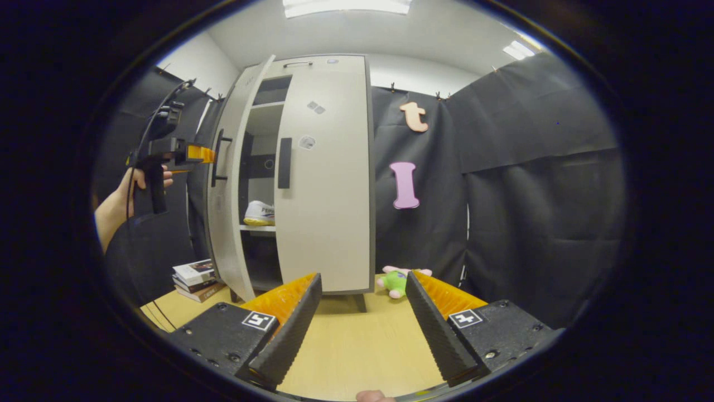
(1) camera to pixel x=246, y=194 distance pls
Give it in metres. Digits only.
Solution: 0.680
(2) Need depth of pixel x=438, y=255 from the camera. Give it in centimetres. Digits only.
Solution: 105.0
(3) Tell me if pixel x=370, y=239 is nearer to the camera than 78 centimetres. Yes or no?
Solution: Yes
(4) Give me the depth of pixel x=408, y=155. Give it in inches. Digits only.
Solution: 40.7
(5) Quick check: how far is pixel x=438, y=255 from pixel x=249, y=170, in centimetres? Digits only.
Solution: 121.9
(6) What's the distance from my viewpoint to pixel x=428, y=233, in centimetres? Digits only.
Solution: 104.2
